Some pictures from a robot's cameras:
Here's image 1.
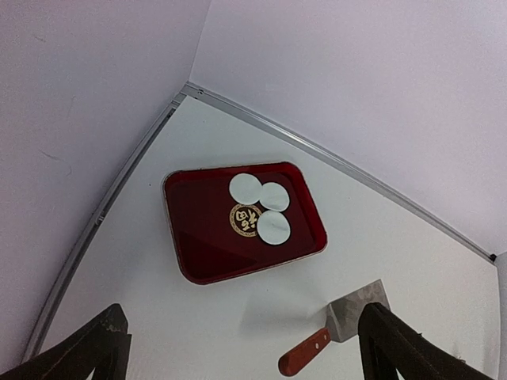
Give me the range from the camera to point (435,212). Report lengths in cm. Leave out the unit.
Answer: 60.4
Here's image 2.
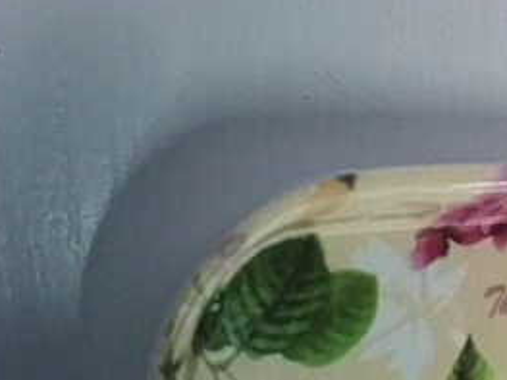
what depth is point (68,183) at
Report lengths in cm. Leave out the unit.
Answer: 7.2
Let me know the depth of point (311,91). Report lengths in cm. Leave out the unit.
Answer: 8.2
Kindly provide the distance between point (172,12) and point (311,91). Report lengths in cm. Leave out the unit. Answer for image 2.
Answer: 2.0
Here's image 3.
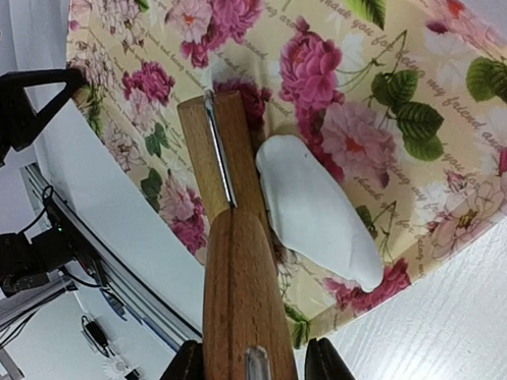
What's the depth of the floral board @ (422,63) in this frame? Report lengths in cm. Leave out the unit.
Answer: 10.7
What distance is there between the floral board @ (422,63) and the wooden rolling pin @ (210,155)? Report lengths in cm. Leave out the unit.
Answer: 9.8
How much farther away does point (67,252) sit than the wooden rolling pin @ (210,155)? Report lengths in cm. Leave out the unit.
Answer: 35.2
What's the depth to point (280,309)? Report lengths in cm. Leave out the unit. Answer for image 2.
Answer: 8.3
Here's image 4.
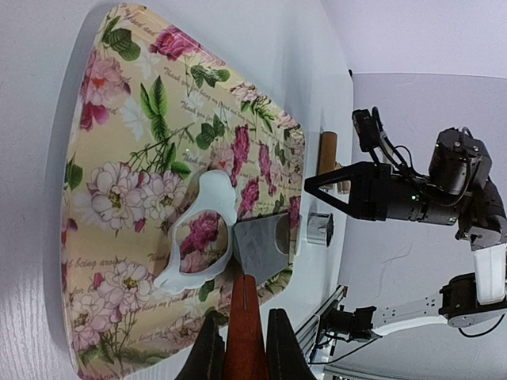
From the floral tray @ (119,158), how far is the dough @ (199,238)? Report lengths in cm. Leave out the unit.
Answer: 8.8
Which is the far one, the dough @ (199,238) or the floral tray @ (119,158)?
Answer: dough
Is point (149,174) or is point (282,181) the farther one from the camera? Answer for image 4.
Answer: point (282,181)
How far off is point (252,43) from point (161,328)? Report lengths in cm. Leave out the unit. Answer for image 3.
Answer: 37.0
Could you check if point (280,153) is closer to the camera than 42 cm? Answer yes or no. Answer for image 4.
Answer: yes
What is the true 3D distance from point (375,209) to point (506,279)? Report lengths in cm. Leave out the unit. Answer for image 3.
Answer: 6.6
